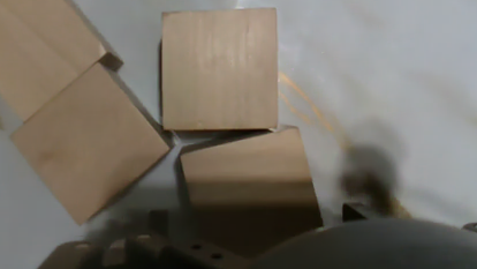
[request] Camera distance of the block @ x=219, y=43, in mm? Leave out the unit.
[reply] 216
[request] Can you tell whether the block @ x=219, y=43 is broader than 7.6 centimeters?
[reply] No.
